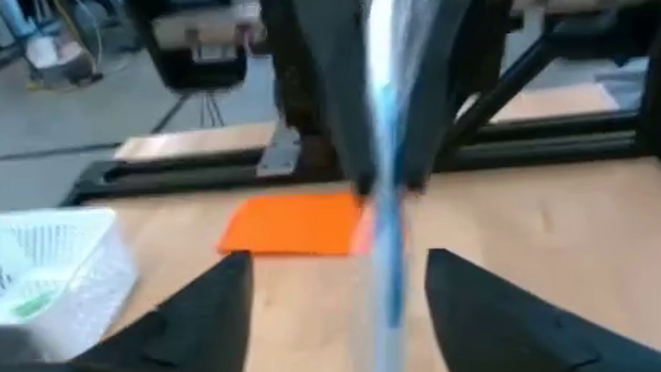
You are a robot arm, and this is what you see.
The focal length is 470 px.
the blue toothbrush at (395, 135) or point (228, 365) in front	point (228, 365)
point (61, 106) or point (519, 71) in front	point (519, 71)
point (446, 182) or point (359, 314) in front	point (359, 314)
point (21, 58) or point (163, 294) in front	point (163, 294)
